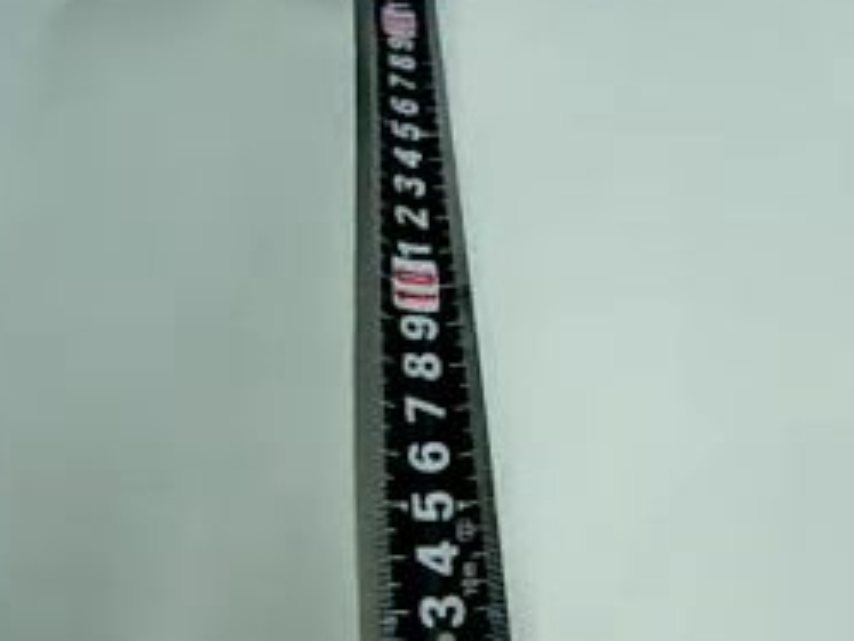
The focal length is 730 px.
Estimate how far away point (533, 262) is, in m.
0.17
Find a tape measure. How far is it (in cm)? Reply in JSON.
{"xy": [437, 615], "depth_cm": 12.7}
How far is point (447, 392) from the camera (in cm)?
15.3
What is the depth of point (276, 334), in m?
0.16
